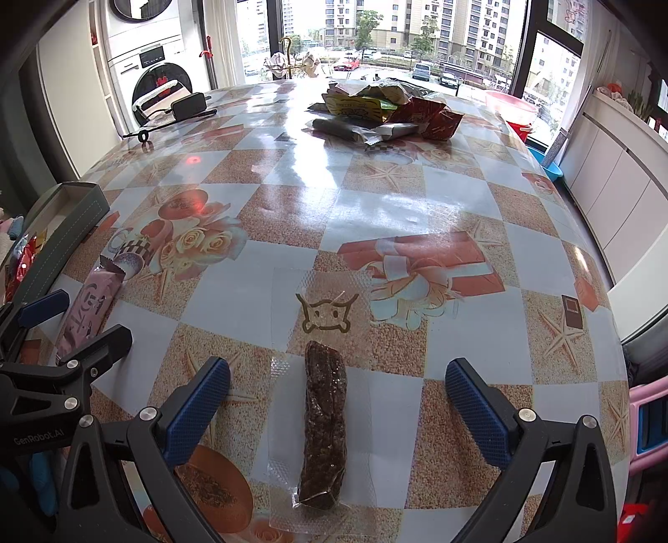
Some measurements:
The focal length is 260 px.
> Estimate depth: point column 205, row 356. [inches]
4.4
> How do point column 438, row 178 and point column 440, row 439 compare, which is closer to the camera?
point column 440, row 439
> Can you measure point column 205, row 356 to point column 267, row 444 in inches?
2.1
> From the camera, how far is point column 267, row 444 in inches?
3.6
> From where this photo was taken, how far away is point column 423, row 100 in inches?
9.2
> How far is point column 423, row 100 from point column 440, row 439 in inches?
12.8
